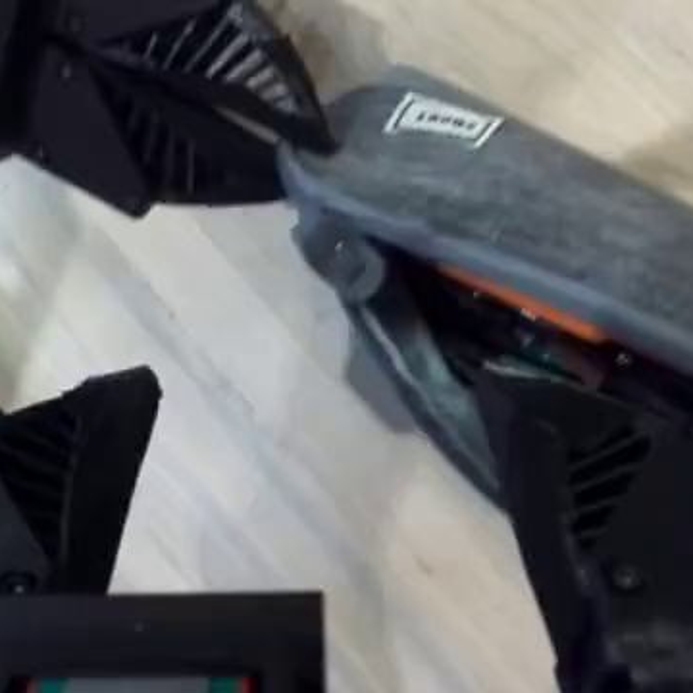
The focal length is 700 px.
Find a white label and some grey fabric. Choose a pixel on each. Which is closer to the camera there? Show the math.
White label: pixel (430, 116), depth ≈ 24.7 cm
Grey fabric: pixel (511, 208), depth ≈ 20.5 cm
Comparison: 20.5 < 24.7
Closer to the camera: grey fabric
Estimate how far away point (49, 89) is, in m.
0.230
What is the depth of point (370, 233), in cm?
21.6
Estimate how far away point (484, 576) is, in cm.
32.3
